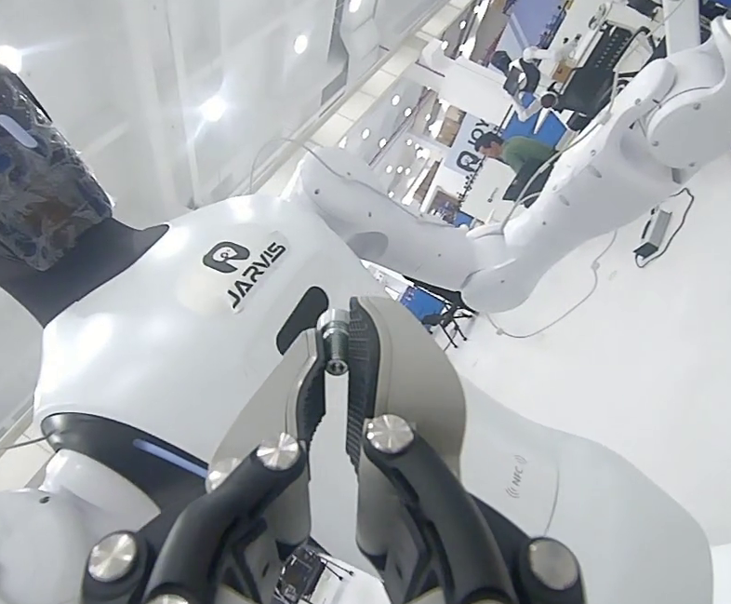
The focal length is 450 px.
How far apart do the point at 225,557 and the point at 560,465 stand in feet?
1.35

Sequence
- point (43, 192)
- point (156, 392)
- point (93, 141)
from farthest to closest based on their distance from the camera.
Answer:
point (93, 141) → point (43, 192) → point (156, 392)

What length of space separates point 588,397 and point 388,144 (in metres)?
5.72

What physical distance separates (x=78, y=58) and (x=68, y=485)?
159.13 inches

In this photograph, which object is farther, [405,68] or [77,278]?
[405,68]

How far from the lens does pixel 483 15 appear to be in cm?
692.2

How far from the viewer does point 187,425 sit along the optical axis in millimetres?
286

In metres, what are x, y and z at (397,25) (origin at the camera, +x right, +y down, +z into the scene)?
(0.518, -4.115, 6.871)

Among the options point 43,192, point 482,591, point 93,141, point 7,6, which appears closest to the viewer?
point 482,591

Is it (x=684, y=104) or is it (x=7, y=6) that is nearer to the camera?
(x=684, y=104)

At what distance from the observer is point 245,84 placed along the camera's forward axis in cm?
490.9

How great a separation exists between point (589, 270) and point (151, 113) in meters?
3.84

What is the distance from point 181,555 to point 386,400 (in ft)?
0.18

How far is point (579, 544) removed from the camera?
367 mm

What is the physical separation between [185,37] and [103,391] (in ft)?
15.31

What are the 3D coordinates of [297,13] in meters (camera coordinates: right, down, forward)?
(-0.720, -3.200, 4.999)

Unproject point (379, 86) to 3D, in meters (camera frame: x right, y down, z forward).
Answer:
(0.258, -3.140, 6.689)

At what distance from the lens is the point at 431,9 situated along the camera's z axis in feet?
23.78

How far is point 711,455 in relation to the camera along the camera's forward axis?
136.7 cm

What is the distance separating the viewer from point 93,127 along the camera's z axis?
3593 mm

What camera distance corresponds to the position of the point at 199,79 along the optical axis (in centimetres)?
436.4

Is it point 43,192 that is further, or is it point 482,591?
point 43,192

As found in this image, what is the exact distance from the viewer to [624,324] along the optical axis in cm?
222.8
